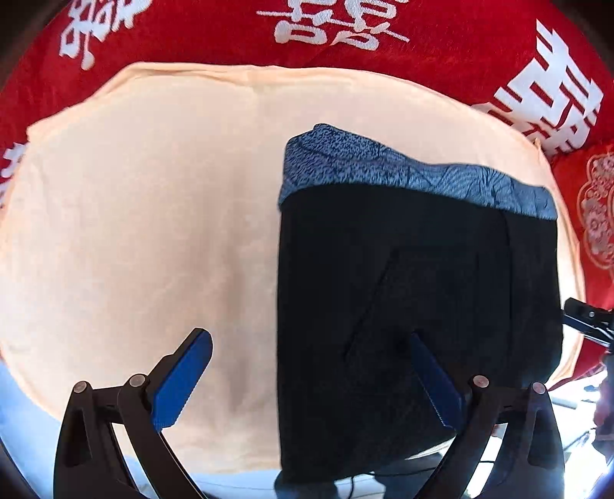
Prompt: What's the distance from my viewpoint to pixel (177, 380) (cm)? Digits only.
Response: 7.5

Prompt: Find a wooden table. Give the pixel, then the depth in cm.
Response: Not in the image

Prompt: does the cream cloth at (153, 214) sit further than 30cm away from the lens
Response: No

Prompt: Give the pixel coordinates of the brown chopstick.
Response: Not visible

